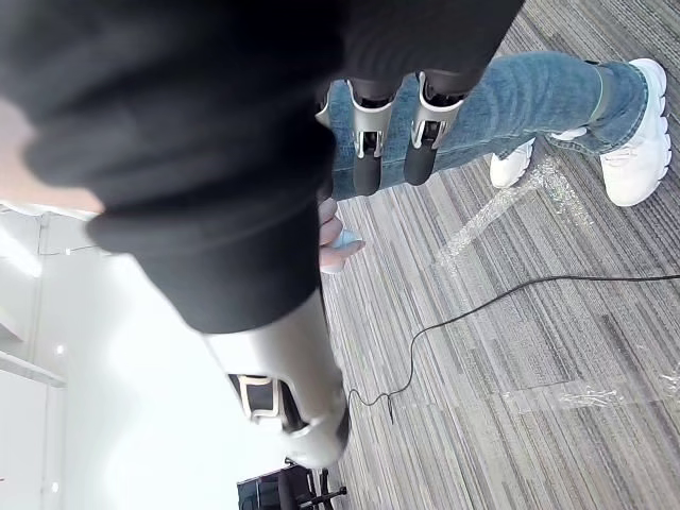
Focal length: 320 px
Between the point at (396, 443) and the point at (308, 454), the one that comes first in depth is the point at (308, 454).
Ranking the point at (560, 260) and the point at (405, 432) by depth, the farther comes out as the point at (405, 432).
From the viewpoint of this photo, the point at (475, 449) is 106cm away.
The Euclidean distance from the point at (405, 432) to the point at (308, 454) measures 157cm.
